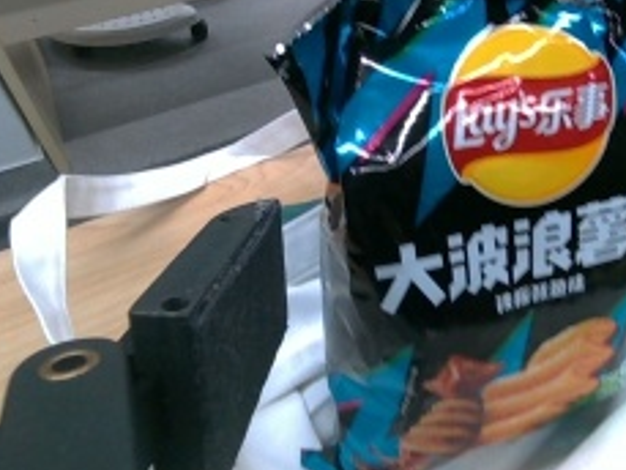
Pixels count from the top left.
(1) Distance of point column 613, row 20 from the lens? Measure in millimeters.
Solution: Roughly 185 millimeters.
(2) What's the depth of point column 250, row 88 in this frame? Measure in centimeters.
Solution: 167.6 centimeters, roughly.
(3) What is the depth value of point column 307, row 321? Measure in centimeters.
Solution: Estimated at 29.8 centimeters.
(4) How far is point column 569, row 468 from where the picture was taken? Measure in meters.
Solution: Around 0.226 meters.
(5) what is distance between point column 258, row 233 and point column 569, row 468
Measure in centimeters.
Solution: Roughly 19.6 centimeters.
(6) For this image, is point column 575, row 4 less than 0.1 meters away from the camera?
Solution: No
